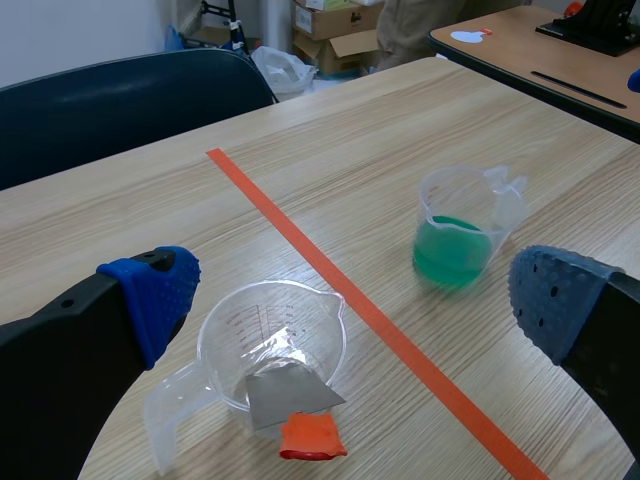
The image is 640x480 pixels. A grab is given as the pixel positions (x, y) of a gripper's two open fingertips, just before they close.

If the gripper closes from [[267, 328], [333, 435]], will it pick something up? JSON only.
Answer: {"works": false, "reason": "finger_hits_object"}

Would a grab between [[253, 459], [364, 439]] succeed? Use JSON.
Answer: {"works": true}

